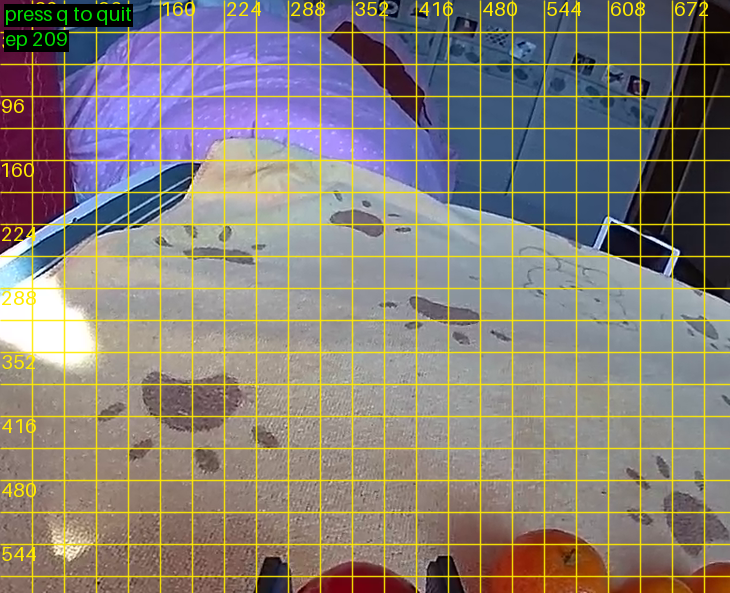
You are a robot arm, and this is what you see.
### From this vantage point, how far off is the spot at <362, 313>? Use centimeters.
The spot at <362, 313> lies at roughly 31.2 cm from the camera.

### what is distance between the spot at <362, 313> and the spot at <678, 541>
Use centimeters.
distance from the spot at <362, 313> to the spot at <678, 541> is roughly 19.9 cm

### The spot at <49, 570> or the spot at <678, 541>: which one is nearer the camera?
Of the spot at <49, 570> and the spot at <678, 541>, the camera is closer to the spot at <49, 570>.

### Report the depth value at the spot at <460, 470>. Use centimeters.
Judging by eye, the spot at <460, 470> is 22.7 cm from the camera.

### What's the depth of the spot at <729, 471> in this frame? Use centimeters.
The range from the camera to the spot at <729, 471> is 27.4 cm.

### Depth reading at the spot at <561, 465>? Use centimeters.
The distance from the camera to the spot at <561, 465> is 24.2 cm.

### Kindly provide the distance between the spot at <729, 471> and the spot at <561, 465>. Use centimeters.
The 3D distance between the spot at <729, 471> and the spot at <561, 465> comes to 12.8 cm.

